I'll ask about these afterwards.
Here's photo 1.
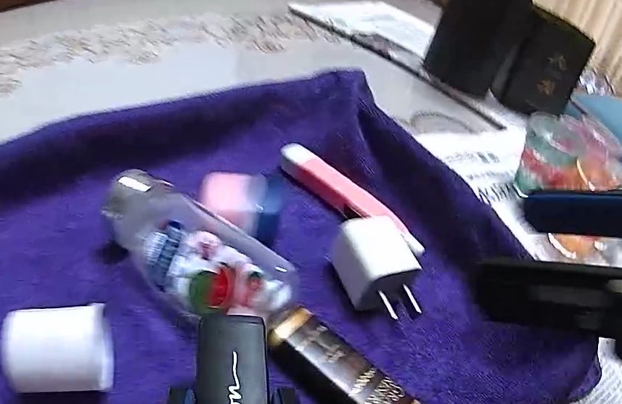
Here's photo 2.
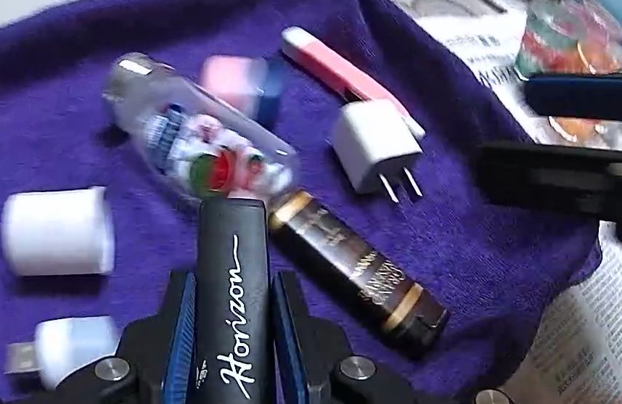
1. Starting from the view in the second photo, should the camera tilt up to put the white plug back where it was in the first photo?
yes
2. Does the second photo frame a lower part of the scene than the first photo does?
yes
